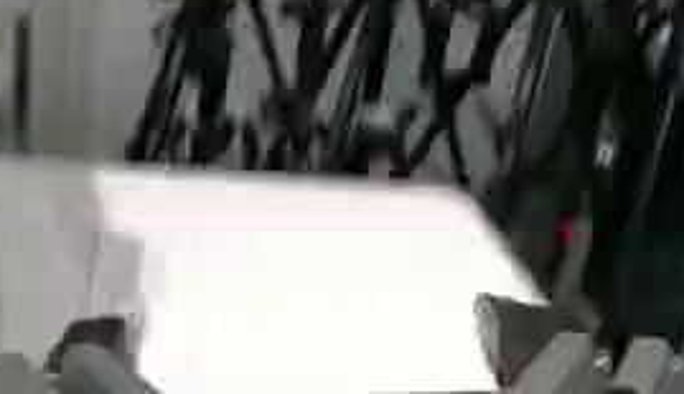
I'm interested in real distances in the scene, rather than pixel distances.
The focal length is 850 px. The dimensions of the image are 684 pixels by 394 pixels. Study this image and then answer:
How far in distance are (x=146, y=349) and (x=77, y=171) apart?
197mm

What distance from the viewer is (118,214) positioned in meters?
0.57

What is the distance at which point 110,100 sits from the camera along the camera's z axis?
5.336ft

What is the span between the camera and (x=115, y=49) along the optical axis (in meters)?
1.59

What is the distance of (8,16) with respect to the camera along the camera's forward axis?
3.480 ft

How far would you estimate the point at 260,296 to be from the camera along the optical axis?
0.52 meters

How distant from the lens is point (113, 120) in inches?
64.81

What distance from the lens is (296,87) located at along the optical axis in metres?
1.31

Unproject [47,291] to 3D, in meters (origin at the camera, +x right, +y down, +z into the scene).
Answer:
(-0.174, 0.055, 0.489)

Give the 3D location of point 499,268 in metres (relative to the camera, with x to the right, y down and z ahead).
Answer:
(0.107, 0.048, 0.590)

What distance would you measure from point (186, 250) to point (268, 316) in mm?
80

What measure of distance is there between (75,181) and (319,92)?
0.76 m

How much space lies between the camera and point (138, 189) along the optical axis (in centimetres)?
60.2

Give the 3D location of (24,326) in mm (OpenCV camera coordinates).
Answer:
(-175, 71, 458)

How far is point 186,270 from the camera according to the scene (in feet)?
1.74
